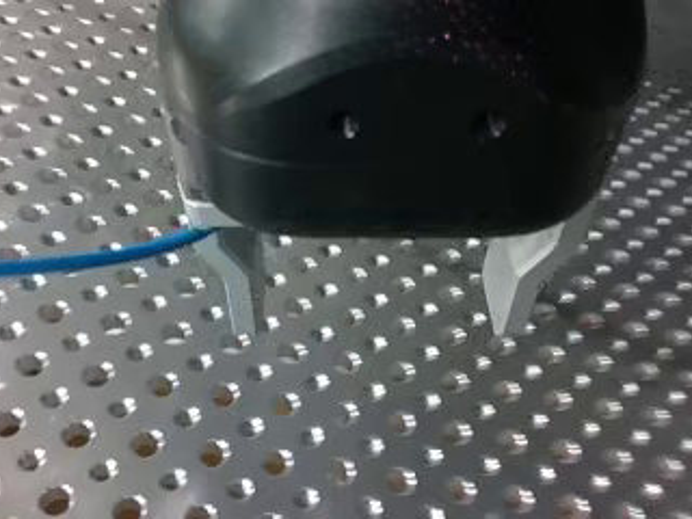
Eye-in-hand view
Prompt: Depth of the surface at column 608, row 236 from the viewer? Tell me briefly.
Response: From the viewpoint of this photo, the surface at column 608, row 236 is 30.6 centimeters away.

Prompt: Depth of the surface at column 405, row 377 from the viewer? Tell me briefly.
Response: From the viewpoint of this photo, the surface at column 405, row 377 is 23.2 centimeters away.

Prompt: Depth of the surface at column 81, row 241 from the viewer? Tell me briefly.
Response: From the viewpoint of this photo, the surface at column 81, row 241 is 23.3 centimeters away.

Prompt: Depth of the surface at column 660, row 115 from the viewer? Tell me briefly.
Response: From the viewpoint of this photo, the surface at column 660, row 115 is 38.3 centimeters away.

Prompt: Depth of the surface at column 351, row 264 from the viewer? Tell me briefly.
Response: From the viewpoint of this photo, the surface at column 351, row 264 is 25.7 centimeters away.

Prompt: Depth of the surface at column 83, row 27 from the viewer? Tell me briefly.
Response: From the viewpoint of this photo, the surface at column 83, row 27 is 30.9 centimeters away.

